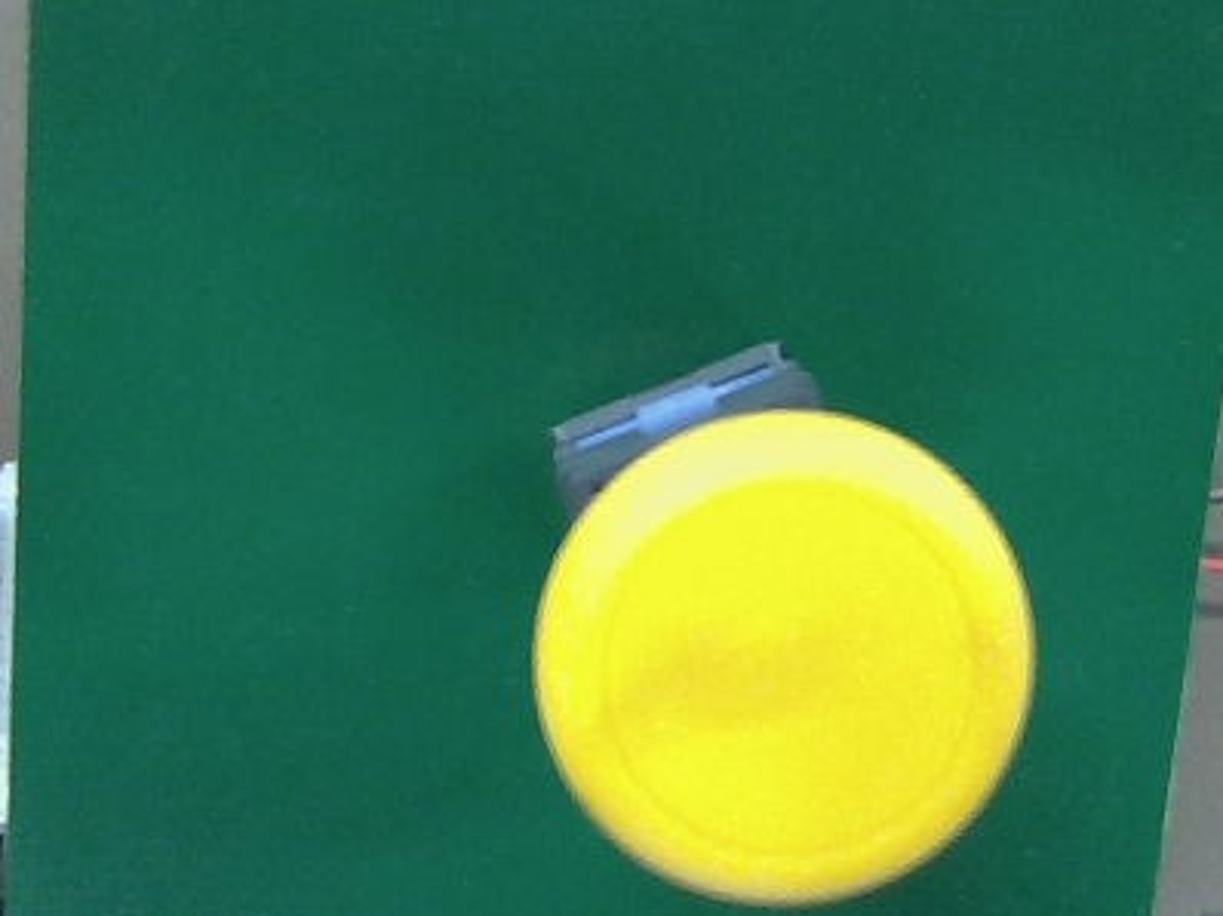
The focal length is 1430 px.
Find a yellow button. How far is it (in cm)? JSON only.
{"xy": [782, 656], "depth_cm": 13.9}
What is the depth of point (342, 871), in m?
0.184
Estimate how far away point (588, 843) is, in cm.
18.5
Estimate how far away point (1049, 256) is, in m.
0.175
